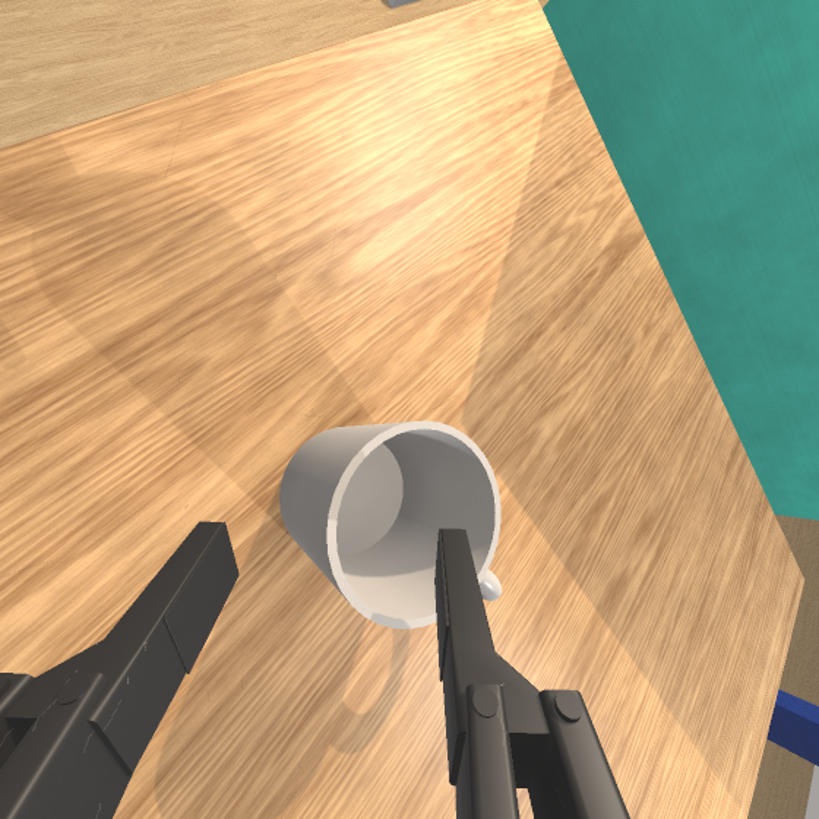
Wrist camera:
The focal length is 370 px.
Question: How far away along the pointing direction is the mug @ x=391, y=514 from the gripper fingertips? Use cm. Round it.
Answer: 8 centimeters

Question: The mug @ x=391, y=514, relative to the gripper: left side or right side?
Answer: right

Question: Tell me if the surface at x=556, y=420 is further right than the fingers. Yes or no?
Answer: yes

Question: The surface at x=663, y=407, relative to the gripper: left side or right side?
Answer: right

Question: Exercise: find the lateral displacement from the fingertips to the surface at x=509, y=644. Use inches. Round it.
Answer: right by 4 inches

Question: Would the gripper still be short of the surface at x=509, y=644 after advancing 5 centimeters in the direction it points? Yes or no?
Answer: yes

